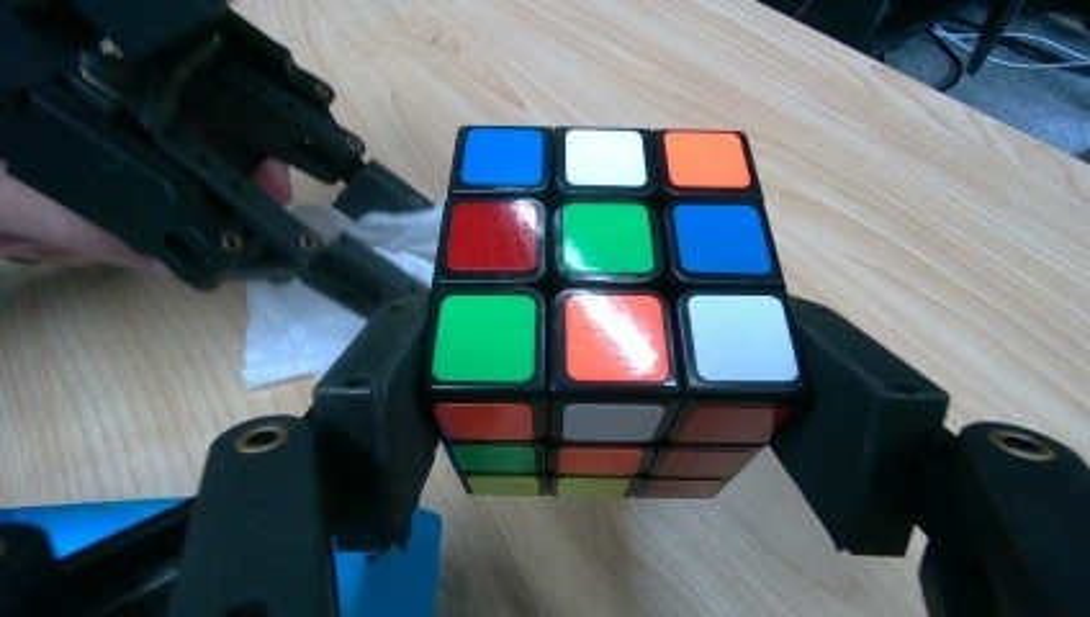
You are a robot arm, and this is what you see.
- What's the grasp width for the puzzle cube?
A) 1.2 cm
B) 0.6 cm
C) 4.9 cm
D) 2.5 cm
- C
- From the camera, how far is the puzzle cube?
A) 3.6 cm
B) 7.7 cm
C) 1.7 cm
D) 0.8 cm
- B
